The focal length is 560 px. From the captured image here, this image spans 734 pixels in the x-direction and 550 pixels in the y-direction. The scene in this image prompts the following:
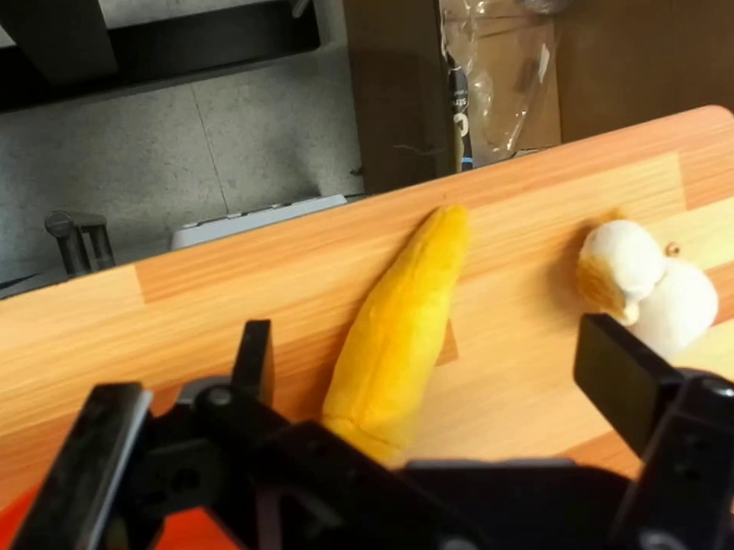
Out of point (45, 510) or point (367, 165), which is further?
point (367, 165)

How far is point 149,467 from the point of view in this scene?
0.098m

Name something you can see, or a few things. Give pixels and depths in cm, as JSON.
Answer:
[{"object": "carrot", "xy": [400, 337], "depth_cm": 21.3}, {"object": "white garlic-like toy", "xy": [646, 286], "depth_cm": 23.3}]

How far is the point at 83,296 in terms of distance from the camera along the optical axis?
0.639 ft

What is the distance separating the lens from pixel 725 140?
28.4 cm

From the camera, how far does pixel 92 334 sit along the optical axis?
19.7 centimetres

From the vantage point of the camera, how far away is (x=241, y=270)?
0.699 feet

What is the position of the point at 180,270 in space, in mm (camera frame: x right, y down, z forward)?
(-70, -2, 205)

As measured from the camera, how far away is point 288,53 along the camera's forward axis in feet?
2.547

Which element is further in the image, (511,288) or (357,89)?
(357,89)

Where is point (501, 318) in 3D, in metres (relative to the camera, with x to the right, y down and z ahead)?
(0.059, 0.019, 0.253)

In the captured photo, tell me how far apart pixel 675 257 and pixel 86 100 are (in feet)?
2.299

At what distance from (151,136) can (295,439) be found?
737 millimetres

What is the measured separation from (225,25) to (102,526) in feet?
2.559

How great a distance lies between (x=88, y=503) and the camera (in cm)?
7.8

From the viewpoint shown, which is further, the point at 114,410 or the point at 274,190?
the point at 274,190

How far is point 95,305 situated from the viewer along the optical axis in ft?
0.644

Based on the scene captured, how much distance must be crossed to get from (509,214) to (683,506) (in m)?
0.184
